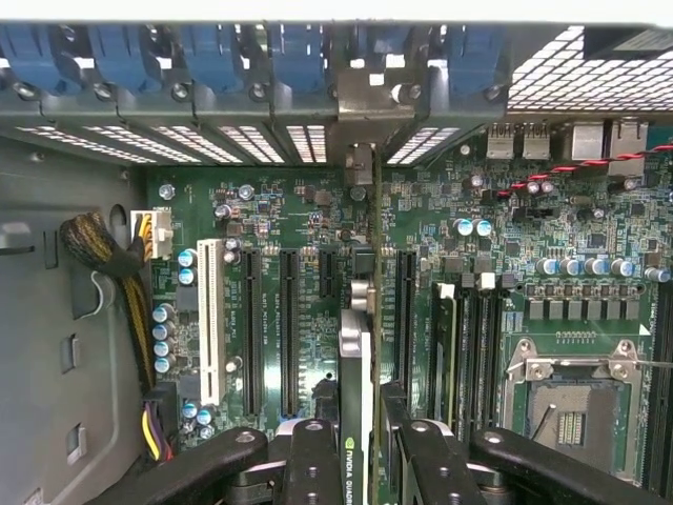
The straight-line distance between pixel column 114, row 295 and the green motherboard near column 284, row 221 is 8.8 centimetres.
The distance between the lens and pixel column 279, row 114 is 11.0 centimetres.
The distance from the camera to the green motherboard near column 284, row 221 comes out to 22.0 centimetres.
The depth of pixel column 604, row 469 is 23.2 centimetres.
Pixel column 588, row 412 lies at roughly 22.9 centimetres from the camera.
From the look of it, pixel column 54, row 312 is 15.7 centimetres from the camera.
Between pixel column 154, row 21 and pixel column 114, row 295, the one more in the foreground is pixel column 154, row 21.
The distance from the camera to pixel column 97, row 347 comes out to 18.5 centimetres.
